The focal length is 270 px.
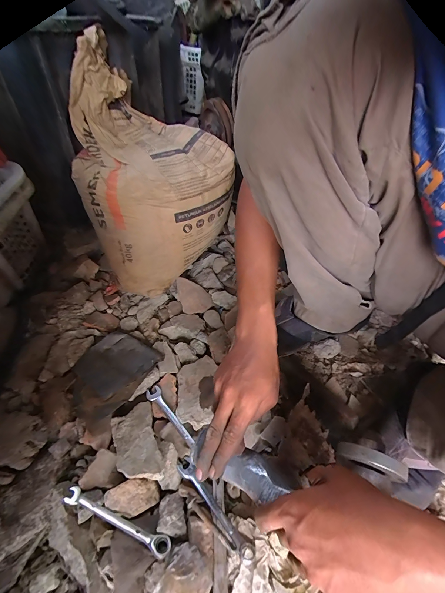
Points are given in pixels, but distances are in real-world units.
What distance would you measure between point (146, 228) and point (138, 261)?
0.07 m

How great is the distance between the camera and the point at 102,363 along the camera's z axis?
1.567 feet

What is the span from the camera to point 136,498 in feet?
1.19

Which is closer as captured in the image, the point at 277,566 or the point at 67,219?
the point at 277,566

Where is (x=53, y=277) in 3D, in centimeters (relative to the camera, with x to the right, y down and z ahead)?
(-37.5, -4.1, 59.3)

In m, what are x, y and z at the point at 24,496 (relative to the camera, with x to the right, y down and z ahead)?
(-0.266, 0.269, 0.359)

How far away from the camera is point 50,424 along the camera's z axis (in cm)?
42.3

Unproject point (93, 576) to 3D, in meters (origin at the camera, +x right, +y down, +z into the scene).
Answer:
(-0.154, 0.333, 0.318)

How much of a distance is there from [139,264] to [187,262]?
0.10 meters

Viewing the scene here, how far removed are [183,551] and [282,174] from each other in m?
0.42

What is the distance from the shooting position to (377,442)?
31.5 cm

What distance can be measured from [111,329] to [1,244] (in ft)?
0.75

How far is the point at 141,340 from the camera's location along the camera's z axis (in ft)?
1.74

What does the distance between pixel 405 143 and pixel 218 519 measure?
44.6cm

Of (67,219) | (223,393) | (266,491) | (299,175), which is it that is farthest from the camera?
(67,219)

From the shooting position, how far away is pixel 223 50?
1.949 ft

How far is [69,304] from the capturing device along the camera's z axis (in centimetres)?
56.1

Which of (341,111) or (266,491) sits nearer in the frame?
(341,111)

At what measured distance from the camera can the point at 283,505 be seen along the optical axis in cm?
23.5

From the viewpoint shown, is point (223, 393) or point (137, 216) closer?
point (223, 393)

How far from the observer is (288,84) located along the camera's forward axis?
0.17 metres

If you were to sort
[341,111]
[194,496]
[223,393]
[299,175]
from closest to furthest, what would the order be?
[341,111]
[299,175]
[223,393]
[194,496]

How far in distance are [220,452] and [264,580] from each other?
161 millimetres
